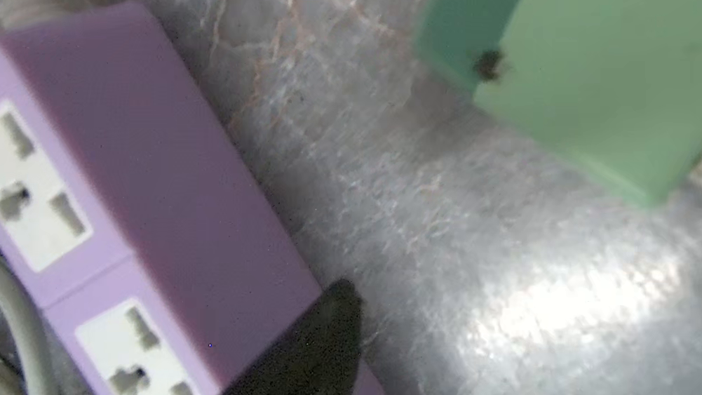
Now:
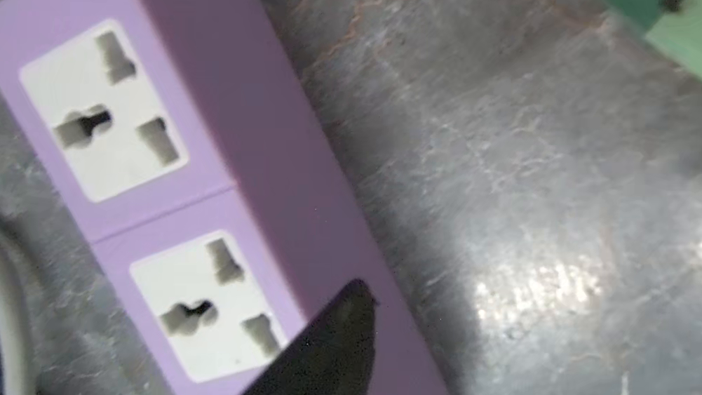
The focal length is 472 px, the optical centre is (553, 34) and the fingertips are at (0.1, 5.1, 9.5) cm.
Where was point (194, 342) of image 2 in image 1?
out of view
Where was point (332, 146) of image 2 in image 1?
[268, 201]
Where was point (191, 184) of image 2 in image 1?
[100, 255]
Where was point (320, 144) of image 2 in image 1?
[252, 200]
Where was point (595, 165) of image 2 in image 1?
[504, 226]
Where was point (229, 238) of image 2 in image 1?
[140, 306]
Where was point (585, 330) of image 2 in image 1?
out of view
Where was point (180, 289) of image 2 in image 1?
[117, 354]
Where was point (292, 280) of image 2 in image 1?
[200, 347]
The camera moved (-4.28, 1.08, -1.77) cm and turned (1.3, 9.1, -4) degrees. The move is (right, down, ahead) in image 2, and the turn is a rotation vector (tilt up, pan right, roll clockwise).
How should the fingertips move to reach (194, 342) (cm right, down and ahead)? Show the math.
In image 1: out of view, so can't triangulate
Depth by eye ~ 11.9 cm
Right of the camera ~ -9.1 cm
Down from the camera ~ 7.3 cm
From the fingertips = (right, down, depth) - fingertips = (-9.1, 7.3, 11.9) - (0.1, 5.1, 9.5) = (-9.2, 2.2, 2.4) cm
Between the fingers? no
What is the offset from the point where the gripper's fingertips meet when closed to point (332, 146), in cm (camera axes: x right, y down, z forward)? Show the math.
In image 1: (268, 201)
Lens distortion: small
Without the rotation = (268, 201) rotated by (-1.3, -9.1, 4) degrees = (137, 209)
Parallax in x = 137 - 332 = -195 px
Pixels from centre = 137 - 553 = -416 px
Depth = (focal length * move right - pixels from centre * move ahead) / parallax = (472 * (-4.28) - (-416) * (-1.77)) / (-195) = (-2020.16 - 736.32) / (-195) = -2756.48 / (-195) = 14.1 cm
Right of the camera ~ -6.6 cm
Down from the camera ~ 3.1 cm
From the fingertips = (right, down, depth) - fingertips = (-6.6, 3.1, 14.1) - (0.1, 5.1, 9.5) = (-6.7, -2.0, 4.6) cm
Between the fingers? no
